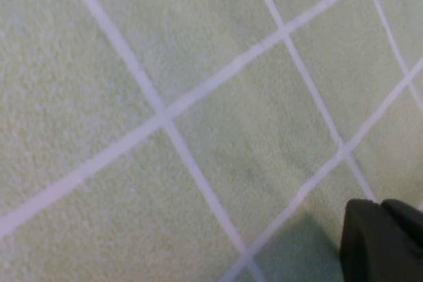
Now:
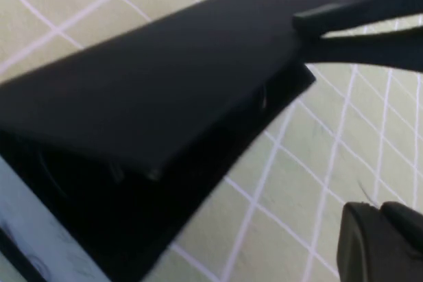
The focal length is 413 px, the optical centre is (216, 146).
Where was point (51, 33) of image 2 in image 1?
[402, 82]
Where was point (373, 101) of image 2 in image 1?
out of view
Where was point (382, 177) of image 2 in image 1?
out of view
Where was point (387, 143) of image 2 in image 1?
out of view
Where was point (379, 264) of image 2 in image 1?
on the gripper
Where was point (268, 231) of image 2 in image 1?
out of view
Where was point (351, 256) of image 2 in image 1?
on the gripper
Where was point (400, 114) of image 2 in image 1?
out of view
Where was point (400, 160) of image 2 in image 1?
out of view
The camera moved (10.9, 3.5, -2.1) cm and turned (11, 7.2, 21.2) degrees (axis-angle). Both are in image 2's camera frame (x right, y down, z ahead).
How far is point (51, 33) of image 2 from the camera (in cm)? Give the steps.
Match in image 1: (402, 82)
Lens distortion: small
With the camera's turn undone = (402, 82) rotated by (-11, -7.2, -21.2) degrees = (321, 112)
Shift in x = 321 − 51 = 270 px
Pixels from centre = 321 − 216 = 105 px
Depth = (focal length × move right − pixels from centre × move ahead) / shift = (413 × 10.9 − 105 × (-2.1)) / 270 = (4501.7 − (-220.5)) / 270 = 4722.2 / 270 = 17.5 cm
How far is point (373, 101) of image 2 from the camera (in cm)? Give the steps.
Match in image 1: out of view, so can't triangulate
Depth by eye ≈ 32.7 cm
